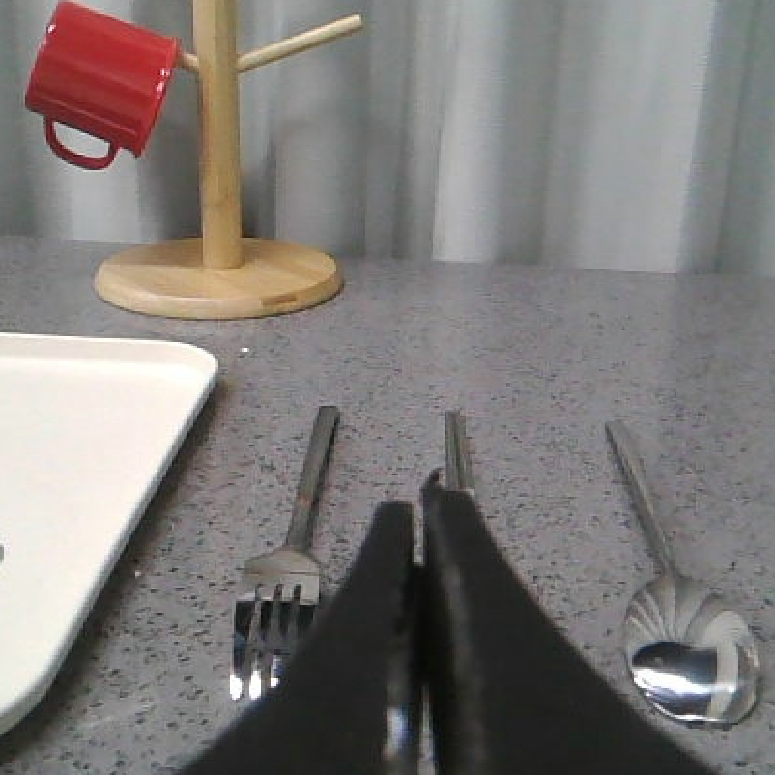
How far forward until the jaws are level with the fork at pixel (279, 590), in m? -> About 0.133 m.
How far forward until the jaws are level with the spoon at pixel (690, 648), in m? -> About 0.126 m.
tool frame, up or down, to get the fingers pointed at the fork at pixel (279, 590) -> In the tool frame, the vertical direction toward the fork at pixel (279, 590) is down.
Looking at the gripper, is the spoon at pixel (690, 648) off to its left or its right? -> Going by the photo, right.
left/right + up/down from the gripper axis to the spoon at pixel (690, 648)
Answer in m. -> It's 0.077 m to the right and 0.117 m down in the gripper's frame.
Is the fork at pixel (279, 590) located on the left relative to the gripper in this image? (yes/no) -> yes
